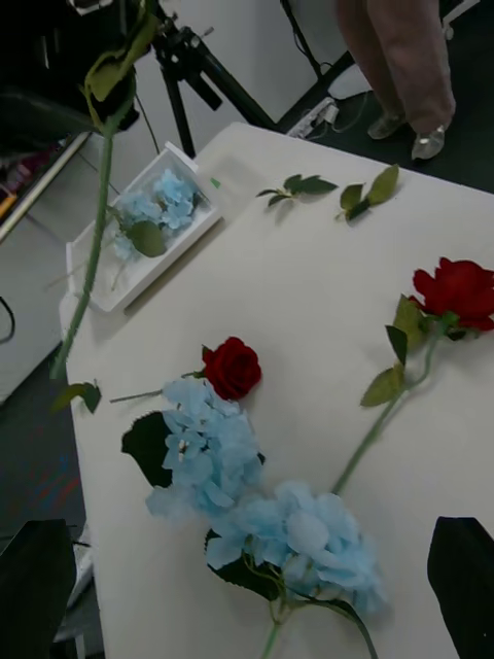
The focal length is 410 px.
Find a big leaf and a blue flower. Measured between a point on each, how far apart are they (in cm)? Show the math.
Big leaf: pixel (146, 440), depth ≈ 42.5 cm
Blue flower: pixel (311, 546), depth ≈ 33.3 cm
Gap across the image ≈ 17.0 cm
Depth gap = 42.5 − 33.3 = 9.2 cm
Distance = √(gap across the image² + depth gap²) = √(17.0² + 9.2²) = 19.3 cm
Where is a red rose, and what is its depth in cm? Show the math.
Position in the image: (234, 369)
Edge pixels: (220, 345), (245, 395)
Span in pixels = √((245 − 220)² + (395 − 345)²) = 56 px
Actual span ≈ 7.5 cm
Depth = focal length × actual span ÷ span in pixels = 410 × 7.5 ÷ 56 = 54.9 cm
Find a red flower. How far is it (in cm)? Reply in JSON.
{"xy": [468, 291], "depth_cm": 38.2}
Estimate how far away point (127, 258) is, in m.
1.020
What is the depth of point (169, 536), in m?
0.516
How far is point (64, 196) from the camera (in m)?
2.279
